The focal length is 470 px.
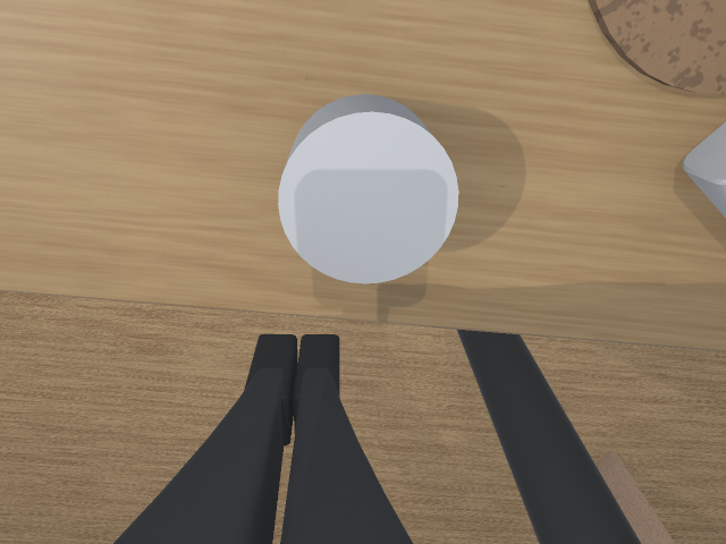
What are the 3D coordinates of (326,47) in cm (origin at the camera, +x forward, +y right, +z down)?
(12.7, -1.0, -6.1)

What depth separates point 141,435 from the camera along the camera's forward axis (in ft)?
4.574

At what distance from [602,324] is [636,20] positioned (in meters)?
0.098

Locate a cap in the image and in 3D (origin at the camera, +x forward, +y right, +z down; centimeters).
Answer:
[366, 190], at (11.6, 0.1, -2.0)

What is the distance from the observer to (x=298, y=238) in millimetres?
121

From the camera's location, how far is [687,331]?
178 millimetres

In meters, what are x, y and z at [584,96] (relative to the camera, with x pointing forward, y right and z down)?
(0.137, 0.062, -0.050)

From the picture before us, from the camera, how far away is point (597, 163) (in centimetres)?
14.6

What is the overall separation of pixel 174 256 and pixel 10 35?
0.240ft

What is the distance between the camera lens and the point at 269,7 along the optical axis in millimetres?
122

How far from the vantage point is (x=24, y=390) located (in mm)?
1294

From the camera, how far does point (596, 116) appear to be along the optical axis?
0.140 metres

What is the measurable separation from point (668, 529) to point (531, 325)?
2.029 meters

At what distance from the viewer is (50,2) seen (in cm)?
11.9

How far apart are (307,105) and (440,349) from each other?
1.206m
